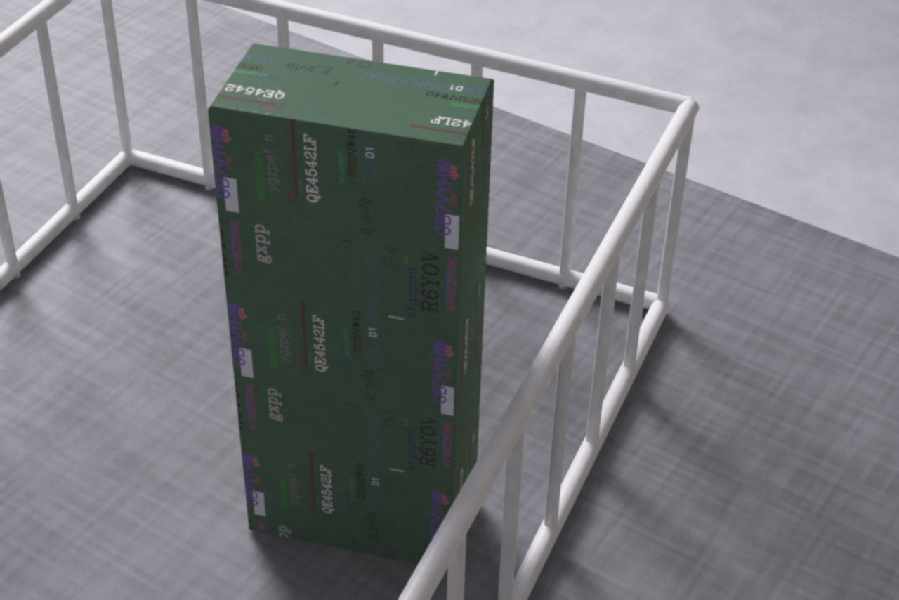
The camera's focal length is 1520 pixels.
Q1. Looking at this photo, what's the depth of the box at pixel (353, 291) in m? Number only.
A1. 0.484

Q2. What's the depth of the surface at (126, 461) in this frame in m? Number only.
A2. 0.600

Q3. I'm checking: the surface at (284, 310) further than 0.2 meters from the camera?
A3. yes

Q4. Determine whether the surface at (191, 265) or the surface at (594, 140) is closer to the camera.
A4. surface at (191, 265)

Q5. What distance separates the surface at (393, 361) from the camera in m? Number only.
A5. 0.499

